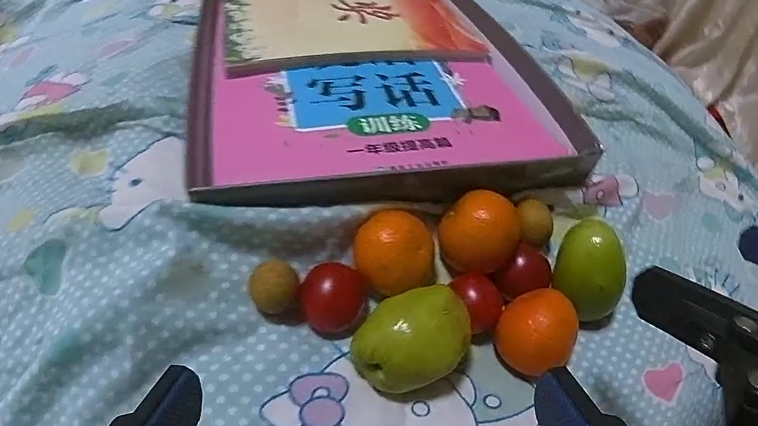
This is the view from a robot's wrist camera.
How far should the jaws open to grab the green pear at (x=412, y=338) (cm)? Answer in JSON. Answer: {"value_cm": 4.9}
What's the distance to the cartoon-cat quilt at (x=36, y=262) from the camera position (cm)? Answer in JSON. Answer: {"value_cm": 15.7}
